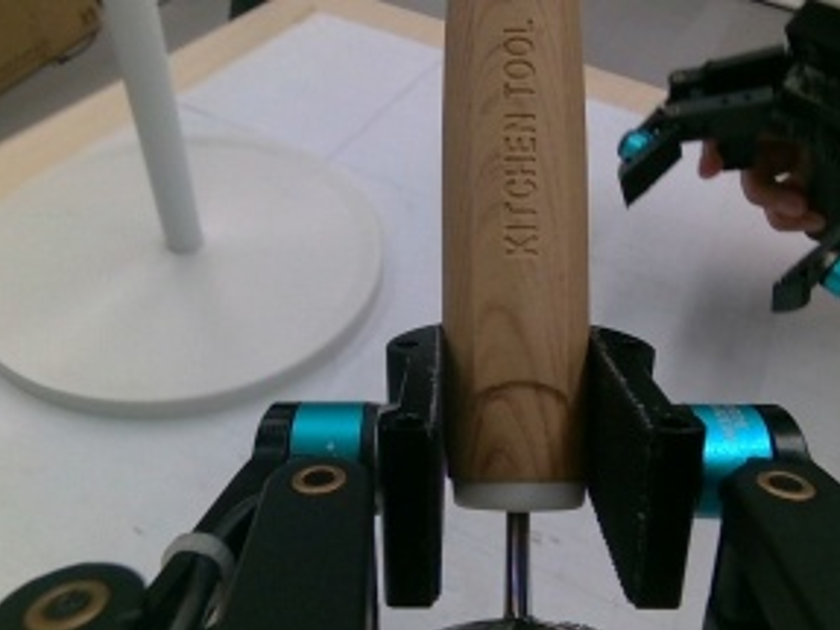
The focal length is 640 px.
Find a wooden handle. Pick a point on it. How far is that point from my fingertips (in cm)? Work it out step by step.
Where the fingertips would meet: pixel (508, 394), depth ≈ 11.4 cm
Wooden handle: pixel (516, 130), depth ≈ 9.5 cm
Forward = object depth - fingertip depth = 9.5 - 11.4 = -1.9 cm
Right of the fingertips ≈ 0.0 cm
Down from the fingertips ≈ -4.1 cm
Distance = √(forward² + right² + down²) = √((-1.9)² + 0.0² + (-4.1)²) = 4.5 cm
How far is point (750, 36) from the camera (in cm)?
229.1
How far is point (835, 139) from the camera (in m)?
0.282
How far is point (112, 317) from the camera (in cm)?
29.8
